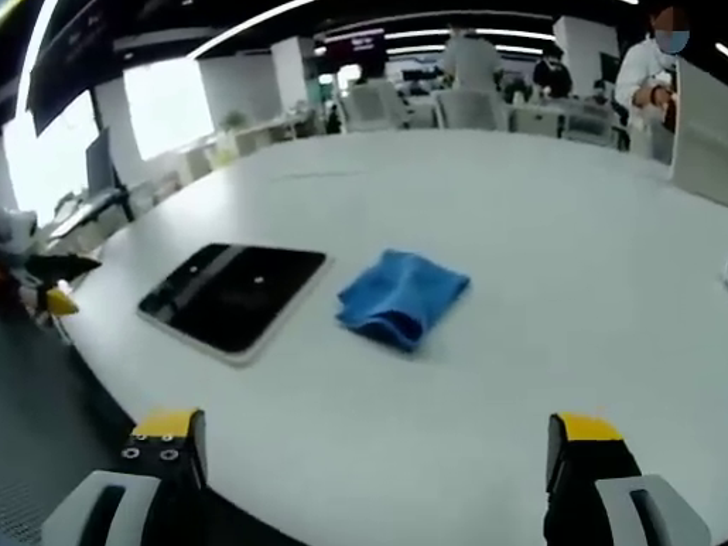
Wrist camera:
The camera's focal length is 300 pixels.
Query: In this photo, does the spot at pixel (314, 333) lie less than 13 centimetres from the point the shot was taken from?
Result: no
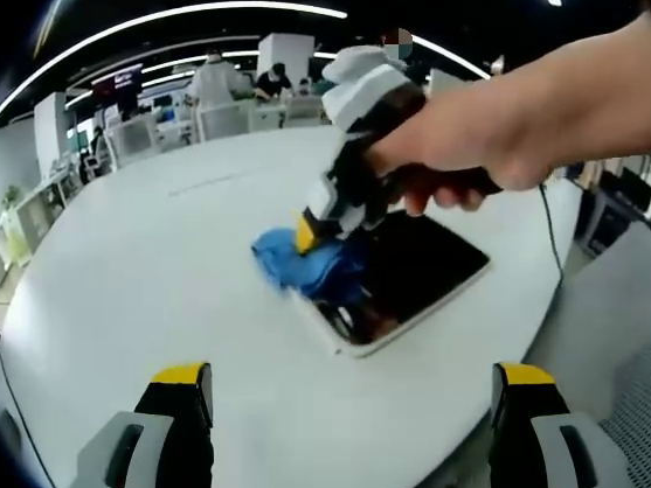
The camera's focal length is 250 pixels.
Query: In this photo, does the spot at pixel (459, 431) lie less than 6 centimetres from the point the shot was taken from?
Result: no
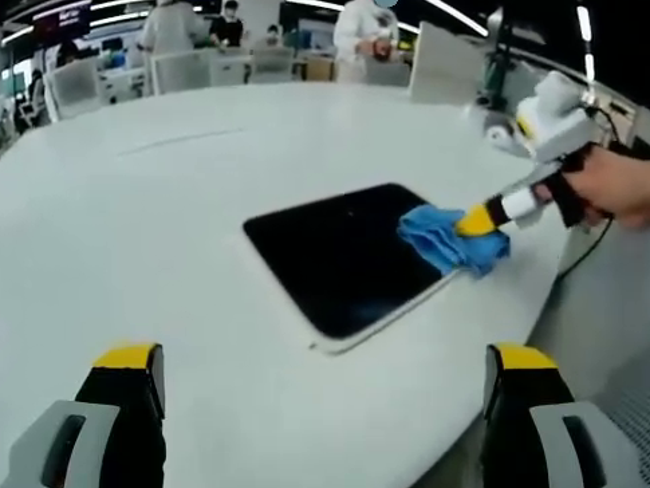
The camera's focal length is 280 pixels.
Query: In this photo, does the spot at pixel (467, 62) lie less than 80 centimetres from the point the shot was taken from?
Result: no
